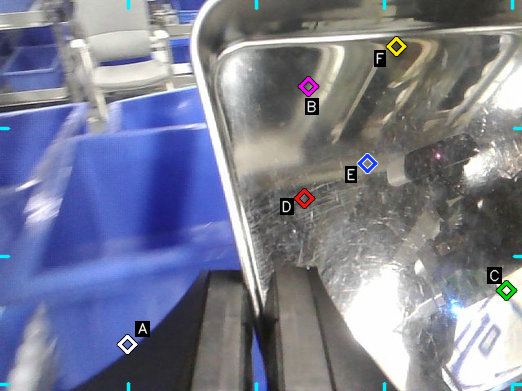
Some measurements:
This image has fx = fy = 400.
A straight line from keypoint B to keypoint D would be 7 centimetres long.
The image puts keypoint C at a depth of 19 centimetres.
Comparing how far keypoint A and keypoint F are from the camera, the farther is keypoint A.
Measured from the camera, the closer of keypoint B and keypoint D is keypoint D.
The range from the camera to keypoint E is 20 centimetres.
